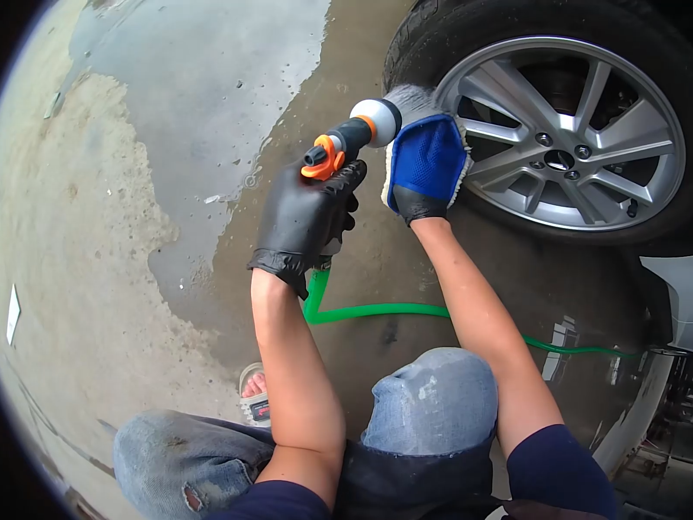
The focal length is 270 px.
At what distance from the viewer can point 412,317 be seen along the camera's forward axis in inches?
23.40

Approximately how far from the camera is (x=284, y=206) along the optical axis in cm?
20.6

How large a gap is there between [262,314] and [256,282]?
0.091ft

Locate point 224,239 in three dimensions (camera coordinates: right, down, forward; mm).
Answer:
(-257, -39, 518)

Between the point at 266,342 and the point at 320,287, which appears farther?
the point at 320,287

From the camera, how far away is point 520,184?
46.5 cm

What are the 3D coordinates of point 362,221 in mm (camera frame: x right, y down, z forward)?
(34, -83, 578)

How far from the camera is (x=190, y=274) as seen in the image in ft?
1.652

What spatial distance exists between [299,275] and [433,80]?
0.311 meters

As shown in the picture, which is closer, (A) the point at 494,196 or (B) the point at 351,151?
(B) the point at 351,151

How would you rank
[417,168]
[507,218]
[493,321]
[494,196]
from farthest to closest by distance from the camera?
[507,218] > [494,196] > [417,168] > [493,321]

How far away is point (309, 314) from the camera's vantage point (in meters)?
0.365

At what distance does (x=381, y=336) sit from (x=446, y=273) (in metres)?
0.259

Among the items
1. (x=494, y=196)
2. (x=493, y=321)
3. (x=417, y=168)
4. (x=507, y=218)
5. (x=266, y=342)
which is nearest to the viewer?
(x=266, y=342)

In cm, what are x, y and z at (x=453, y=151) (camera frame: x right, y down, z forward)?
(17.2, -17.7, 38.4)

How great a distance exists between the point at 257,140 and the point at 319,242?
41.9cm

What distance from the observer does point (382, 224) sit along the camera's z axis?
22.96 inches

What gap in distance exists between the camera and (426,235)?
1.365ft

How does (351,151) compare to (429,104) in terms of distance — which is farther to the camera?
(429,104)

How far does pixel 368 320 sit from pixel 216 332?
13.33 inches

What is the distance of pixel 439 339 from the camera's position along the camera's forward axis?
608mm

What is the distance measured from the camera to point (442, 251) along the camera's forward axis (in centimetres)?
39.2

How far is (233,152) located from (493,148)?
0.583 meters
